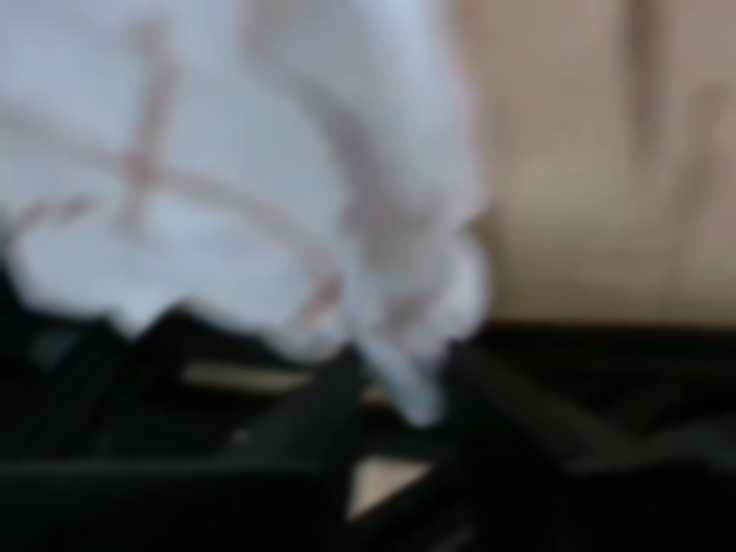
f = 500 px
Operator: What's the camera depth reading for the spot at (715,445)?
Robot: 16.1 cm
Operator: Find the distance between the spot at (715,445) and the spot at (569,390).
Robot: 4.7 cm
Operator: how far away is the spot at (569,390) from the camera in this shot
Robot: 17.6 cm
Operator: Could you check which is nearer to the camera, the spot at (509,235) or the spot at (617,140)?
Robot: the spot at (617,140)
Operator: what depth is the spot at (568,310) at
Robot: 16.7 cm
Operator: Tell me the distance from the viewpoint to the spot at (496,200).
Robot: 15.1 cm
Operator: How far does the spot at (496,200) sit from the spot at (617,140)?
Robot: 3.6 cm
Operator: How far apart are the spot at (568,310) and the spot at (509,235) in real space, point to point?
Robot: 3.5 cm
